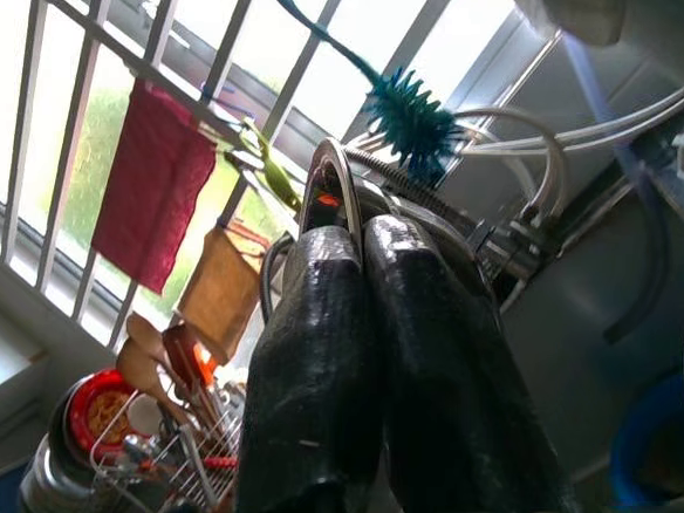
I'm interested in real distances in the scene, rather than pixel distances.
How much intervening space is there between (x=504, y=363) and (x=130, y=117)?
2.481ft

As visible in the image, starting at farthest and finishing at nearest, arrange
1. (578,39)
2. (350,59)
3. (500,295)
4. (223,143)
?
(223,143) → (500,295) → (350,59) → (578,39)

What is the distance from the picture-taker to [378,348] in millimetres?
62

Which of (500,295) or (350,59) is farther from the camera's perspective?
(500,295)

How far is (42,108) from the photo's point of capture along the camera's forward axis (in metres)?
0.89

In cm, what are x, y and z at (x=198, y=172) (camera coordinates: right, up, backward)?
(-21.2, 12.4, -68.6)

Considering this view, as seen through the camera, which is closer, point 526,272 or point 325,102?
point 526,272

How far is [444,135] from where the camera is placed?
352 mm

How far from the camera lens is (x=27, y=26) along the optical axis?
786 mm

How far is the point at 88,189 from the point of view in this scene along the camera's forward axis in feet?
2.99

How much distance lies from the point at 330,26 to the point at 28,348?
0.96 meters

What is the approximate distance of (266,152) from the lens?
1.961 feet

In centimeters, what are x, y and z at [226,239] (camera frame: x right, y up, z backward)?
(-17.7, 2.7, -71.7)

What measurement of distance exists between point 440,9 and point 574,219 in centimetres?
27.2

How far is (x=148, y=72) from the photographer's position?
2.150ft

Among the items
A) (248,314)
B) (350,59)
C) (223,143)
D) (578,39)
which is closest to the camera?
(578,39)

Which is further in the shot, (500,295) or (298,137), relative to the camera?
(298,137)

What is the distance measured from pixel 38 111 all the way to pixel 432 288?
1062 millimetres

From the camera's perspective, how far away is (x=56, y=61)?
82.9 centimetres

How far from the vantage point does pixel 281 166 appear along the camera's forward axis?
590 millimetres

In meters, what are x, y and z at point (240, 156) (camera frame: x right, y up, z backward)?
(-0.135, 0.133, -0.619)

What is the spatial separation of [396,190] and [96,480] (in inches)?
28.49
